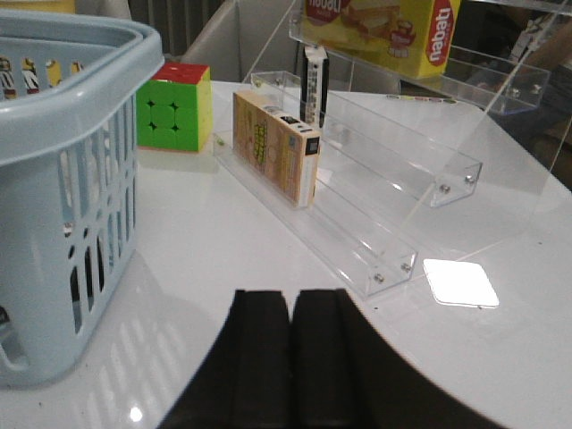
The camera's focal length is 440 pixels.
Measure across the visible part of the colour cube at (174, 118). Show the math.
Real span ≈ 11.7 cm
Opposite edges: (174, 63), (174, 149)
Apparent span = 149 - 63 = 86 px
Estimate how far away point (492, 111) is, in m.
0.355
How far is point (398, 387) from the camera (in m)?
0.073
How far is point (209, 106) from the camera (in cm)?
62.2
